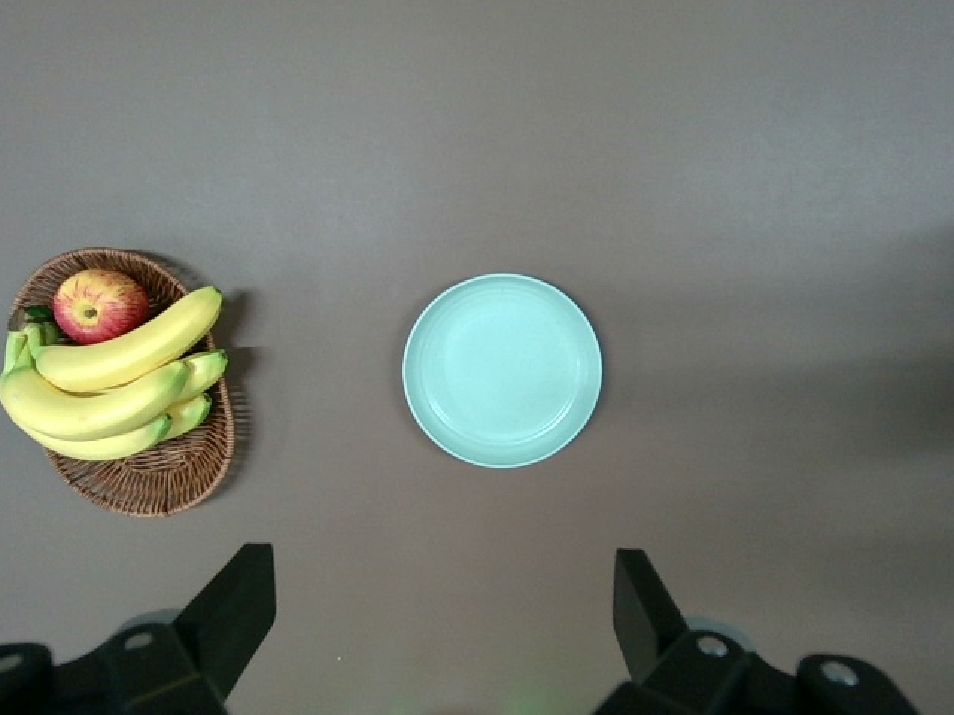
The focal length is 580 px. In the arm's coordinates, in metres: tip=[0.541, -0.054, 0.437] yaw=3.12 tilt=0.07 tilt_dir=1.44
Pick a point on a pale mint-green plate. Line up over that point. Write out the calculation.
Pale mint-green plate: pixel (501, 353)
Where the gripper would land: (475, 357)
Gap right in the image: about 0.027 m
Gap up in the image: about 0.004 m
Image right, in the arm's axes = (cos(yaw), sin(yaw)) = (cos(3.12), sin(3.12)) = (-1.000, 0.022)
Image up, in the arm's axes = (-sin(yaw), cos(yaw)) = (-0.022, -1.000)
Move = gap right * image right + gap up * image up = 0.027 * (-1.000, 0.022) + 0.004 * (-0.022, -1.000) = (-0.027, -0.003) m
Target = tip + move = (0.541, -0.054) + (-0.027, -0.003) = (0.514, -0.057) m
Distance to move = sqrt((-0.027)^2 + (-0.003)^2) = 0.027 m
Lined up before the move (within 0.02 m)? 0.027 >= 0.02, so no
